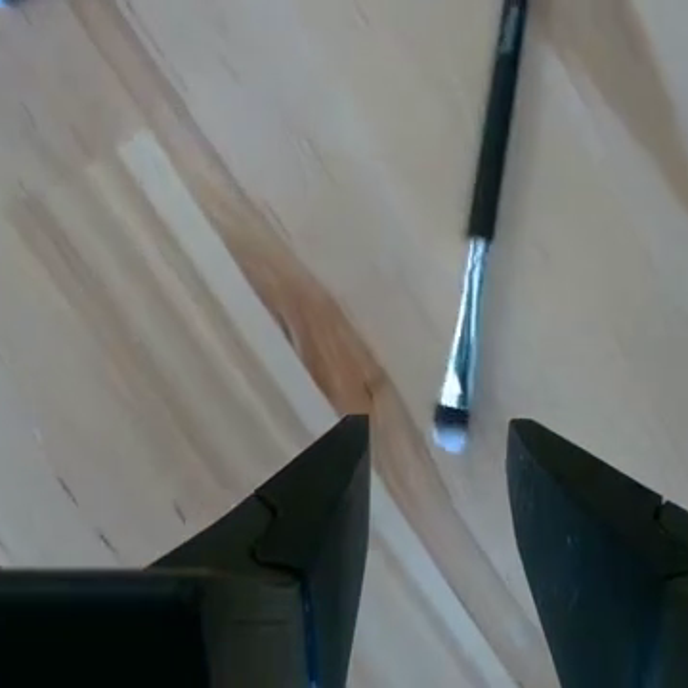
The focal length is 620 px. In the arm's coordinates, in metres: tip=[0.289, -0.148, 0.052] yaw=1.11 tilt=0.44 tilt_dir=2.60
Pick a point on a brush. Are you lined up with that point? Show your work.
Brush: pixel (453, 404)
Spot straight below the gripper: (421, 442)
Error right in the image ≈ 0.009 m
Error up in the image ≈ 0.010 m
Image right, in the arm's axes = (cos(yaw), sin(yaw)) = (cos(1.11), sin(1.11)) = (0.445, 0.896)
Image up, in the arm's axes = (-sin(yaw), cos(yaw)) = (-0.896, 0.445)
Move = error right * image right + error up * image up = 0.009 * (0.445, 0.896) + 0.010 * (-0.896, 0.445) = (-0.005, 0.013) m
Goal = tip + move = (0.289, -0.148) + (-0.005, 0.013) = (0.284, -0.135) m
Distance to move = sqrt((-0.005)^2 + 0.013^2) = 0.014 m
Lined up (within 0.02 m)? 0.014 < 0.02, so yes
